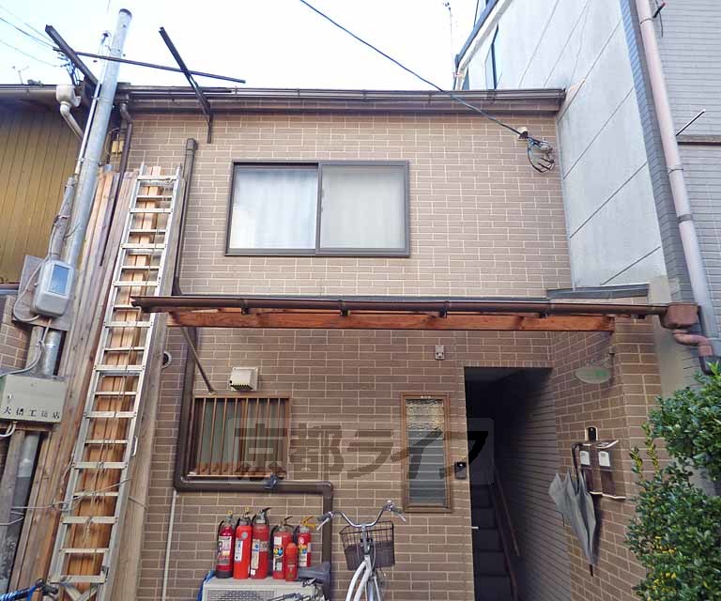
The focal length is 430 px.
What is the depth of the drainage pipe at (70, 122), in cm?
397.1
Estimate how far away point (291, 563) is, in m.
2.95
